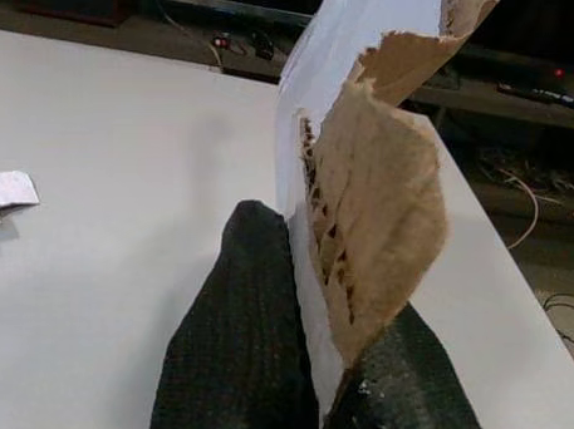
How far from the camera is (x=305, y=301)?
68mm

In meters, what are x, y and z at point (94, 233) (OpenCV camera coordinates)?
(-0.112, 0.011, 0.291)

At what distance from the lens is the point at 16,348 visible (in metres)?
0.21

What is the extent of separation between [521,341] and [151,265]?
0.21 metres

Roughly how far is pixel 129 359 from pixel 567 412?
0.697ft

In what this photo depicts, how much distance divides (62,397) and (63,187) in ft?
0.53

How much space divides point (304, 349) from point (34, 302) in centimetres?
21.4

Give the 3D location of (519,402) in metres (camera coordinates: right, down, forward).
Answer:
(0.113, 0.091, 0.260)

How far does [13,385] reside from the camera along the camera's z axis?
7.90 inches

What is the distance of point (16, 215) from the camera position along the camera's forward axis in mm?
291

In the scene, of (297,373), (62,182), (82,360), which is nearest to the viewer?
(297,373)

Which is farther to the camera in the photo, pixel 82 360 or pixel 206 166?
pixel 206 166

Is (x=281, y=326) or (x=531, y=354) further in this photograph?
(x=531, y=354)

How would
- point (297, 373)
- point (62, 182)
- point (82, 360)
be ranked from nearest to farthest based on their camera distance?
point (297, 373) < point (82, 360) < point (62, 182)

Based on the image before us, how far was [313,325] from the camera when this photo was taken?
2.54 inches

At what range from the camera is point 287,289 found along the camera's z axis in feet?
0.23

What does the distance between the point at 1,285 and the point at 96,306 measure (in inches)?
1.89

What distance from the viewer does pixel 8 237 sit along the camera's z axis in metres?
0.27

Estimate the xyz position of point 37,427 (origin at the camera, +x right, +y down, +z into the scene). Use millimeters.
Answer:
(-94, 80, 189)

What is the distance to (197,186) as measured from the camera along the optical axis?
36.0 cm

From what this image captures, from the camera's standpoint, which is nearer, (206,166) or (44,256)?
(44,256)

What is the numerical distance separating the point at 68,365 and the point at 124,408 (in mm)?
33

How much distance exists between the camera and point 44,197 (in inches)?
12.19
